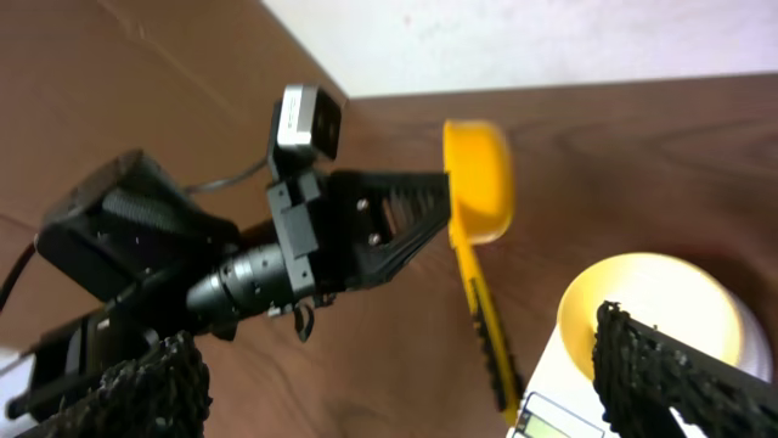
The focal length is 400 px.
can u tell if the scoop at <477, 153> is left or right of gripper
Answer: right
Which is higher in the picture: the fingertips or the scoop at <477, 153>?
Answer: the scoop at <477, 153>
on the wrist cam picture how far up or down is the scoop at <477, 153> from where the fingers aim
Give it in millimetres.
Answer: 21 up
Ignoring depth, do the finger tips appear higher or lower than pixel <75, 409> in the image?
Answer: higher
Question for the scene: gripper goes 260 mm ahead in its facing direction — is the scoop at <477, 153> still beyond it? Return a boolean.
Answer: false
